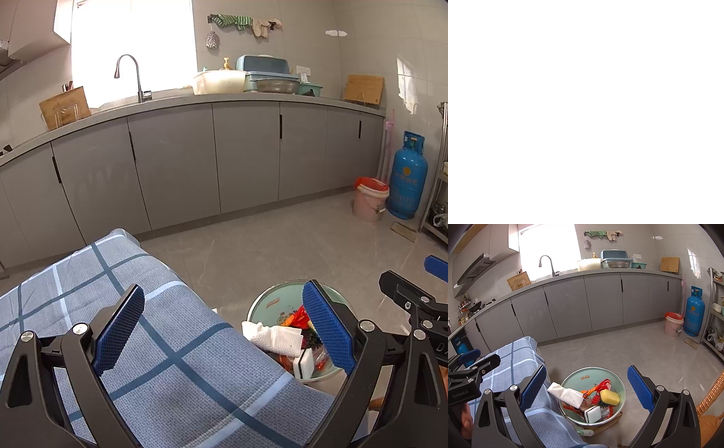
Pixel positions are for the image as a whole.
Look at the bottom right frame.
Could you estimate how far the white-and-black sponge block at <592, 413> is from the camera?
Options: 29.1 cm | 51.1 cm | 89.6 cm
29.1 cm

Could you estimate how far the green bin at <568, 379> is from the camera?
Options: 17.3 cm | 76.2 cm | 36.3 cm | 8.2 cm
36.3 cm

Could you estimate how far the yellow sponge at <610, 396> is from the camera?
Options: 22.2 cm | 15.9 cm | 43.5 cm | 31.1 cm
31.1 cm

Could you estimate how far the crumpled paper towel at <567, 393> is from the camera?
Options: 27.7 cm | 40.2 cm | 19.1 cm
27.7 cm

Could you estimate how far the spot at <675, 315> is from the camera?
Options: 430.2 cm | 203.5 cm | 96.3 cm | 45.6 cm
96.3 cm

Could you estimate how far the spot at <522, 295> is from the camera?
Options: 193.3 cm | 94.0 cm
94.0 cm

